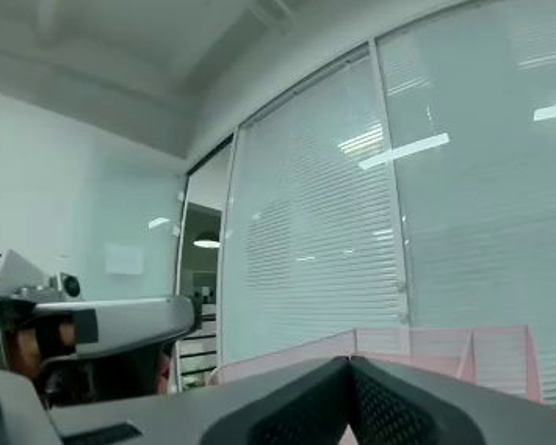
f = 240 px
Q1. Looking at this photo, is pixel (444, 224) or pixel (174, 86) farther from where the picture was taken? Return JSON.
A1. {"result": "pixel (174, 86)"}

Q2. How much distance separates the camera from pixel (447, 44) (cm)? Return JSON.
A2. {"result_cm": 64.9}

Q3. Which is at a greater distance from the camera, pixel (152, 332) or pixel (231, 90)? Return JSON.
A3. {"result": "pixel (231, 90)"}

Q4. Is it pixel (542, 144) or pixel (370, 184) that's closer to the camera? Return JSON.
A4. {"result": "pixel (542, 144)"}

Q5. Based on this photo, what's the distance between pixel (152, 332) and pixel (444, 224) (cm)? Return JSON.
A5. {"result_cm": 70.0}

